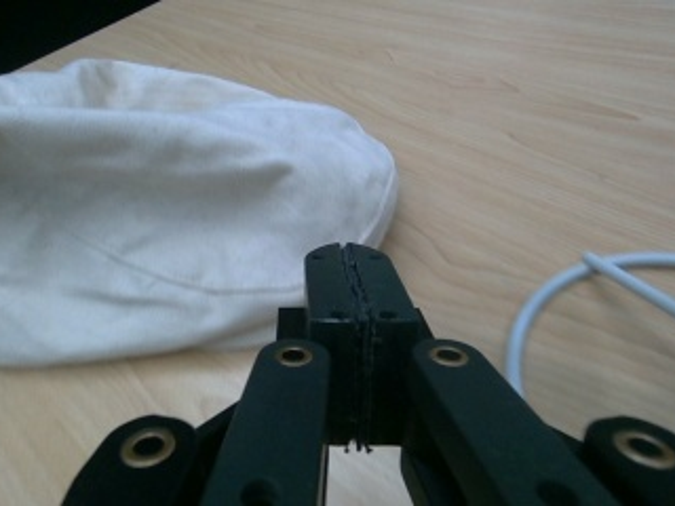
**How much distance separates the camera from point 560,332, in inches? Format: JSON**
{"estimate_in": 7.4}

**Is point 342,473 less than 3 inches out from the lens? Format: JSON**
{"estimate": false}

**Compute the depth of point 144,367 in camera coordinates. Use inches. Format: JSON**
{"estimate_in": 7.5}

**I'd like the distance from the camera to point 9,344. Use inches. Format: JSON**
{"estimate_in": 7.3}

